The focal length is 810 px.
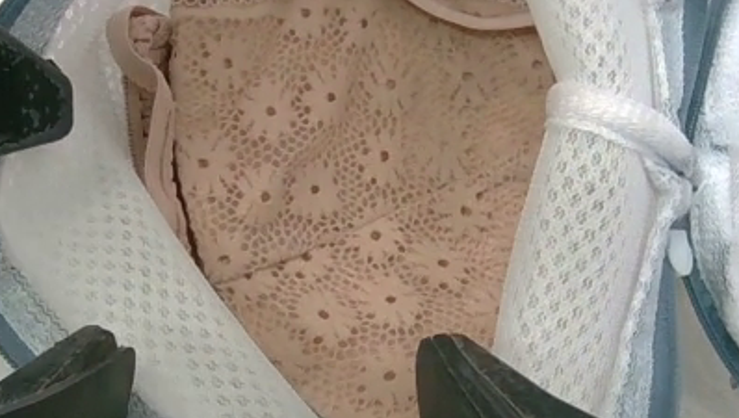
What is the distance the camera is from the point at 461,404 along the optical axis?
0.115 metres

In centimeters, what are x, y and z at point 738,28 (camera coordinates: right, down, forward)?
(9.7, -4.7, 22.6)

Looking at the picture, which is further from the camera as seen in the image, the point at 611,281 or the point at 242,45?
the point at 242,45

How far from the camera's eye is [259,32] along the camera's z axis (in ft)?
0.654

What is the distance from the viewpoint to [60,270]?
15.3 cm

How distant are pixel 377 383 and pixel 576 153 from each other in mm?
72

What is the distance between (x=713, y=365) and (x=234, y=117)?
151mm

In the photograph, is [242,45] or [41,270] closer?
[41,270]

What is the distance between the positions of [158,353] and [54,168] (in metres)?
0.043

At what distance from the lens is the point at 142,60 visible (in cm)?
17.8

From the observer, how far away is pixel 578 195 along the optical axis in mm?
166

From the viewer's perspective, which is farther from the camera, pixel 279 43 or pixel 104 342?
pixel 279 43

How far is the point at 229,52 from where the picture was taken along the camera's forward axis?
0.197m

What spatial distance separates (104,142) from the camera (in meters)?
0.167

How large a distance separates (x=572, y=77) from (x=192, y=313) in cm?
9.1

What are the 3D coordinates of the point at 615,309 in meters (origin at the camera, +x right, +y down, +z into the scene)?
(0.048, 0.020, 0.164)

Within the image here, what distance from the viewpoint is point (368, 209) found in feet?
0.679
